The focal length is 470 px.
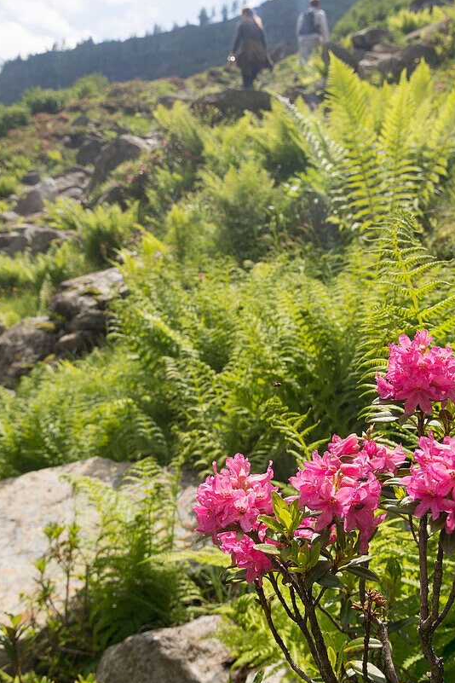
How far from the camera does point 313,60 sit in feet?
28.0

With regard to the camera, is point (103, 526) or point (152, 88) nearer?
point (103, 526)

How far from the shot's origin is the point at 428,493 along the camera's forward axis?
1.98 ft

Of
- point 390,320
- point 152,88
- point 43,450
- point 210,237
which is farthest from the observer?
point 152,88

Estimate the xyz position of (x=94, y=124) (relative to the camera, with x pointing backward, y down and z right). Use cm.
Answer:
(-2022, -934, -573)

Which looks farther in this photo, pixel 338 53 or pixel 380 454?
pixel 338 53

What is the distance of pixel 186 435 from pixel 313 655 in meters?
1.67

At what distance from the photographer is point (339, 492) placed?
66 cm

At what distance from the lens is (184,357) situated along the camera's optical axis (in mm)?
2861

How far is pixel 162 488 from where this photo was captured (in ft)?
6.81

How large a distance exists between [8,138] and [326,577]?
24.4 m

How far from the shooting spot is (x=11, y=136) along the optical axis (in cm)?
2101

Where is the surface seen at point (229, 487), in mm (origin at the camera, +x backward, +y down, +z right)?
(-737, 227, 4)

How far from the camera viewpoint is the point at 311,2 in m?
10.1

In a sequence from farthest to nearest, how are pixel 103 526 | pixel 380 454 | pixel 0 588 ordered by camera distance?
pixel 0 588
pixel 103 526
pixel 380 454

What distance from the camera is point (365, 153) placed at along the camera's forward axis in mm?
3133

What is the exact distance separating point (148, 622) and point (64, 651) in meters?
0.37

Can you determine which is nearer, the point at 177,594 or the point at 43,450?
the point at 177,594

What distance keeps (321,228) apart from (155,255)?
1586mm

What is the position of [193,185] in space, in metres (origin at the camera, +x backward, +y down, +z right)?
(-7.54, -2.53, -0.54)

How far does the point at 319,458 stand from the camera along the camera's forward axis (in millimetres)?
719

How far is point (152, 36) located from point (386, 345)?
190 feet

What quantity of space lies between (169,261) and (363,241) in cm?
212
